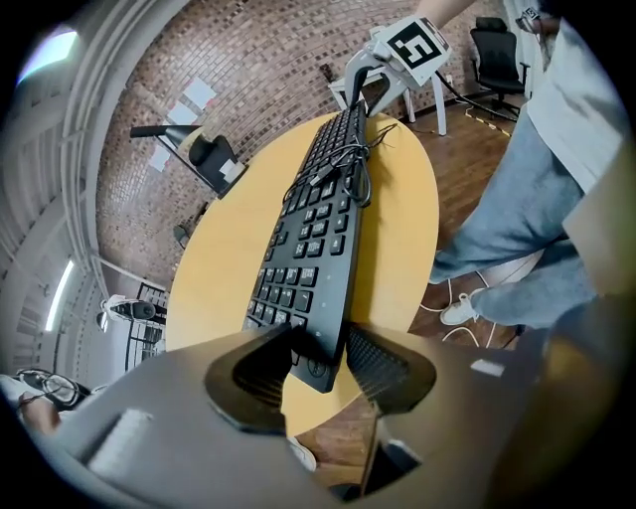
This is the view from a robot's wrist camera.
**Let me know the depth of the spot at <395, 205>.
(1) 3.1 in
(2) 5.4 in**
(2)

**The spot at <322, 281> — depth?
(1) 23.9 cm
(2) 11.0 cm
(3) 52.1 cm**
(2)

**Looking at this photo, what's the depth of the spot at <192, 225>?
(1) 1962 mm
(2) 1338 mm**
(1)

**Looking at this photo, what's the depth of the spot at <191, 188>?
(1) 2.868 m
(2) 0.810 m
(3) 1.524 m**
(3)

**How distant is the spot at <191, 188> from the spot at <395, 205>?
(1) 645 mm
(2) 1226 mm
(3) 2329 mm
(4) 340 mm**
(3)

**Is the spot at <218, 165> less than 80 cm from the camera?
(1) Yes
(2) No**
(2)

